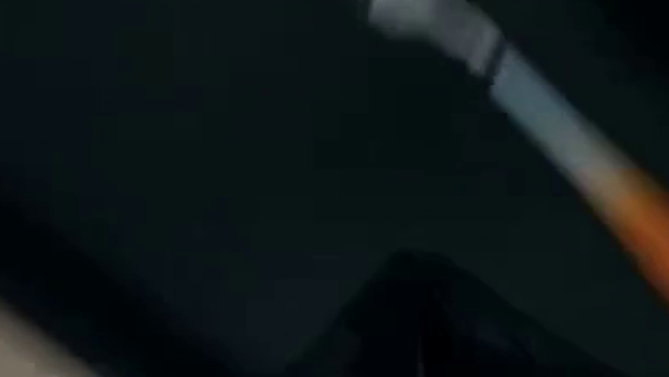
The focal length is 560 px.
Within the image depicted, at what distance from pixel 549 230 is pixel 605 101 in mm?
43

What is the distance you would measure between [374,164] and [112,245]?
87 millimetres

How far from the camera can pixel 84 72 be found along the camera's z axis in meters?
0.17

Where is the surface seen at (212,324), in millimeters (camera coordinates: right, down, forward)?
(-39, 44, 187)

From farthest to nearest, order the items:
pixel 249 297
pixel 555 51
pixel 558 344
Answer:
pixel 249 297, pixel 555 51, pixel 558 344

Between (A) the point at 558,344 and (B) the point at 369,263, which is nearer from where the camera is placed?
(A) the point at 558,344

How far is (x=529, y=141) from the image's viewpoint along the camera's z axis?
16.7 centimetres

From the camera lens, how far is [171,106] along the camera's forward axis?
171 mm

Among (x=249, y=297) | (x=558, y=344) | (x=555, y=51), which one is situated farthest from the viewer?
(x=249, y=297)

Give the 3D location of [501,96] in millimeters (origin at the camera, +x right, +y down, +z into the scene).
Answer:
(50, -27, 164)

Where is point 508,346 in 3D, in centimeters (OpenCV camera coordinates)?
(2.1, 1.9, 6.6)

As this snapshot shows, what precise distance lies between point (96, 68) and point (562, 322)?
0.17m

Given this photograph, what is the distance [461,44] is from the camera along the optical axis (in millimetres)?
161

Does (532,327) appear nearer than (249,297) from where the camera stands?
Yes

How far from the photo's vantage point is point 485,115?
0.17 m

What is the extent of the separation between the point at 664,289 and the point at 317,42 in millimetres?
136

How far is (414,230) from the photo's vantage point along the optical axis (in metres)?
0.18

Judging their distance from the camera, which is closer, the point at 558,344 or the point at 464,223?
the point at 558,344

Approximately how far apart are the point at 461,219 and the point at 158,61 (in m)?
0.10

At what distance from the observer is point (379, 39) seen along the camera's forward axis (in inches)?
6.41

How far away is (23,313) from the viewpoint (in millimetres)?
166

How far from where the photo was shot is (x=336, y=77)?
0.17 metres

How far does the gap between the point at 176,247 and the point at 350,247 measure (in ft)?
0.18
